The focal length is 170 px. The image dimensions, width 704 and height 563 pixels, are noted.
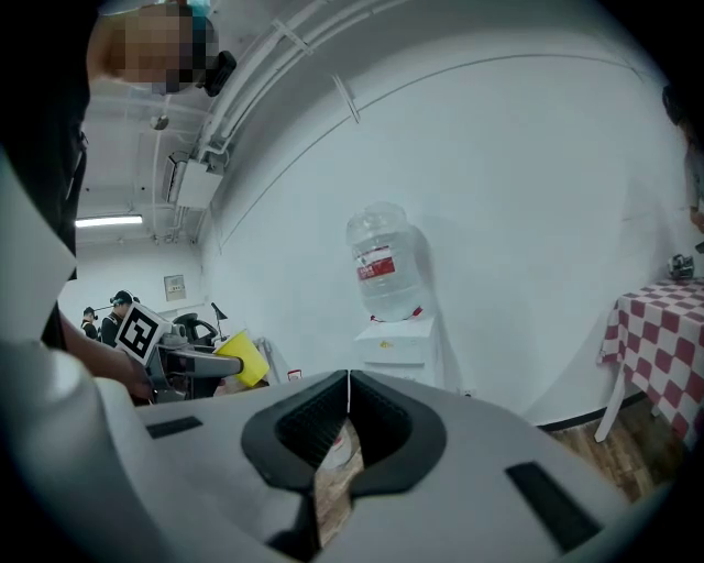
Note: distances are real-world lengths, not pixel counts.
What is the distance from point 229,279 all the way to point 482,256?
2.508 m

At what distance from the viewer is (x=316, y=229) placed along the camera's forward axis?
103.9 cm

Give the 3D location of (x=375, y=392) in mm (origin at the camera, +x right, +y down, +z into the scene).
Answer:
(12, 59, 81)

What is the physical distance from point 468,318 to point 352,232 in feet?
2.081

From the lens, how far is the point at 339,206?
0.932 m

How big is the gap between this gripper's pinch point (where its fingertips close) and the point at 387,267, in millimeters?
513

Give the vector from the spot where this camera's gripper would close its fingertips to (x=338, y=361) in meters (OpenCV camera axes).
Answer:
(-0.094, 0.482, 0.966)

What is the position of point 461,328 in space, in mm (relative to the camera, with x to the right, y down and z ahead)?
(497, 208, 672)

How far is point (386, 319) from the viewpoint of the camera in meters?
0.664

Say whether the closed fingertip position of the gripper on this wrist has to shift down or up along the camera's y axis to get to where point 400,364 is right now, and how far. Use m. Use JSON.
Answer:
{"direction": "down", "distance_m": 0.240}

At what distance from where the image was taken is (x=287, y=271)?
48.35 inches

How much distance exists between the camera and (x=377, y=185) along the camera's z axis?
0.801 m

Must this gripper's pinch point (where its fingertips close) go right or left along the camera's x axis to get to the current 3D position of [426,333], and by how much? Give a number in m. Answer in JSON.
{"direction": "right", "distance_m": 0.244}

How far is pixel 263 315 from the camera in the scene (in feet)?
4.907

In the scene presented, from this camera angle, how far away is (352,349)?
39.20 inches

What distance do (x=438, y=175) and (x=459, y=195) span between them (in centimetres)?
13.8

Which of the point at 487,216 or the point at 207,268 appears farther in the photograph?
the point at 207,268

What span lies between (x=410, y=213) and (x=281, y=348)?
1478mm

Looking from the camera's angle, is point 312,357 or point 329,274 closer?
point 329,274

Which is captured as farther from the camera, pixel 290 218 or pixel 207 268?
pixel 207 268

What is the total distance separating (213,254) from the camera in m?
2.156

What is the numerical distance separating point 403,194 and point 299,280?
2.855ft

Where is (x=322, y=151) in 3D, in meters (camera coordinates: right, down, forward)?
(-0.205, -0.892, 0.948)

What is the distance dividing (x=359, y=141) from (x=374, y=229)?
67.6cm

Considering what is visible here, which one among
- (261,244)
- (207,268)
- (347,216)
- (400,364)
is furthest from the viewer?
(207,268)

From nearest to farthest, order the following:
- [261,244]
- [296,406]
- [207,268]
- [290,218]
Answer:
[296,406], [290,218], [261,244], [207,268]

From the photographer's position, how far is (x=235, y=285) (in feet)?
5.820
